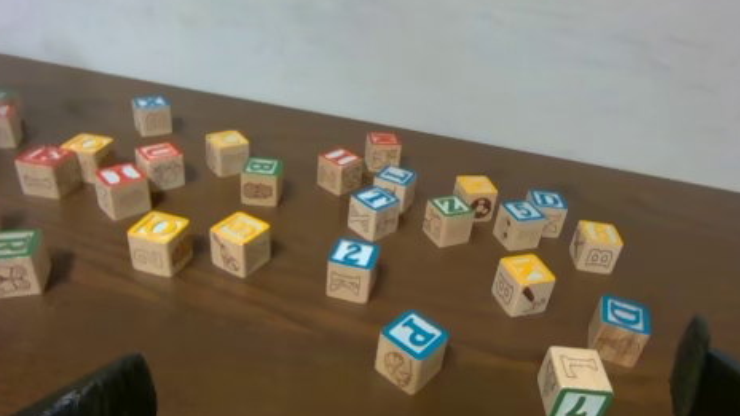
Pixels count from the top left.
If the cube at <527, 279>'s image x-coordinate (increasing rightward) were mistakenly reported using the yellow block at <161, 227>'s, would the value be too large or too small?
Too small.
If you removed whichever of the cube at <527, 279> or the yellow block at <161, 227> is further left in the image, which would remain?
The cube.
